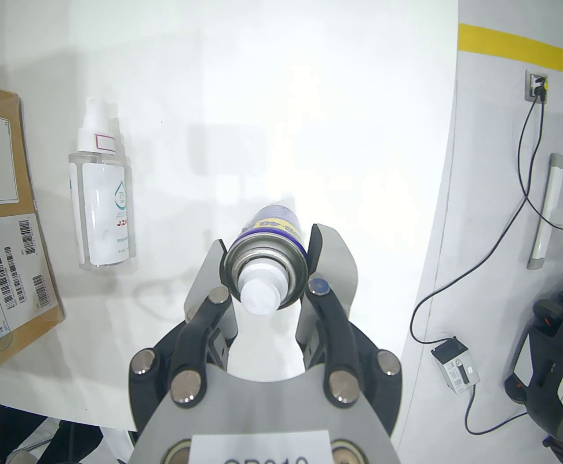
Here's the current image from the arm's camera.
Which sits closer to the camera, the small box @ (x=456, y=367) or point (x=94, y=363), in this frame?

point (x=94, y=363)

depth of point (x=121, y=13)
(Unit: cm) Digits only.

16.4

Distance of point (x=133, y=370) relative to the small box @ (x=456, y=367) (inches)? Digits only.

50.9

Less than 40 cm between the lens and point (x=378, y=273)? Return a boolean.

true

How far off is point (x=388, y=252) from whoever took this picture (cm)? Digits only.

21.6

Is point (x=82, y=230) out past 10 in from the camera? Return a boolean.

false

